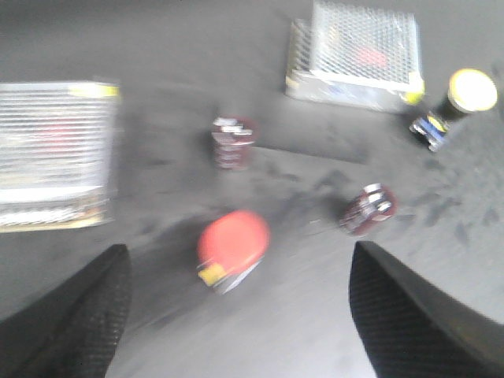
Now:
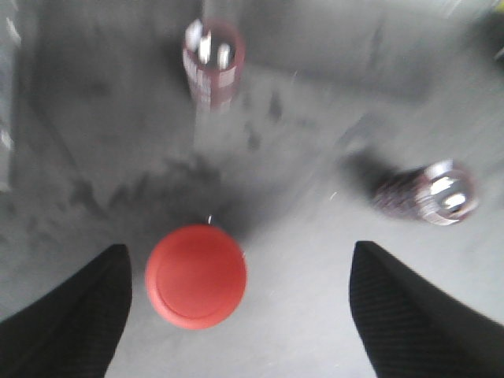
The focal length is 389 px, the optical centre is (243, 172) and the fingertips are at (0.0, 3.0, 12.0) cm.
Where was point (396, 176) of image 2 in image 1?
[351, 202]
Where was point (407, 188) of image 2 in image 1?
[355, 202]
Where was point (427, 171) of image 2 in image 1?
[365, 189]
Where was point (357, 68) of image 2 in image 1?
[322, 144]
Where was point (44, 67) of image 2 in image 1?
[125, 151]
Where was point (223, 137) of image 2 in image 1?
[239, 189]
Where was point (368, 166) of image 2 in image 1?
[334, 202]
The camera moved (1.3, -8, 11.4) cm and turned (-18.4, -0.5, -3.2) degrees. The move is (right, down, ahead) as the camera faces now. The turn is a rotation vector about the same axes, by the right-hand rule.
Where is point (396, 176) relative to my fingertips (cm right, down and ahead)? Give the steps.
Match in image 1: (351, 202)
Lens distortion: small
Without the rotation = (351, 202) rotated by (18.4, 0.5, 3.2) degrees = (359, 81)
Disparity in y = 81 - 176 = -95 px
Pixels from centre = 81 - 172 = -91 px
Depth = (focal length × move down - pixels from centre × move ahead) / disparity = (389 × (-8) - (-91) × 11.4) / (-95) = (-3112 - (-1037.4)) / (-95) = -2074.6 / (-95) = 21.8 cm
Right of the camera = (x - centre x) × depth / focal length = (396 - 243) × 21.8 / 389 = 8.6 cm
Down from the camera = (y - centre y) × depth / focal length = (176 - 172) × 21.8 / 389 = 0.2 cm
From the fingertips = (right, down, depth) - fingertips = (8.6, 0.2, 21.8) - (0.0, 3.0, 12.0) = (8.6, -2.8, 9.8) cm
Between the fingers? no
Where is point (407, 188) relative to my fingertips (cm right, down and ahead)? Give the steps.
Match in image 1: (355, 202)
Lens distortion: small
Without the rotation = (355, 202) rotated by (18.4, 0.5, 3.2) degrees = (363, 82)
Disparity in y = 82 - 188 = -106 px
Pixels from centre = 82 - 172 = -90 px
Depth = (focal length × move down - pixels from centre × move ahead) / disparity = (389 × (-8) - (-90) × 11.4) / (-106) = (-3112 - (-1026)) / (-106) = -2086 / (-106) = 19.7 cm
Right of the camera = (x - centre x) × depth / focal length = (407 - 243) × 19.7 / 389 = 8.3 cm
Down from the camera = (y - centre y) × depth / focal length = (188 - 172) × 19.7 / 389 = 0.8 cm
From the fingertips = (right, down, depth) - fingertips = (8.3, 0.8, 19.7) - (0.0, 3.0, 12.0) = (8.3, -2.2, 7.7) cm
Between the fingers? no
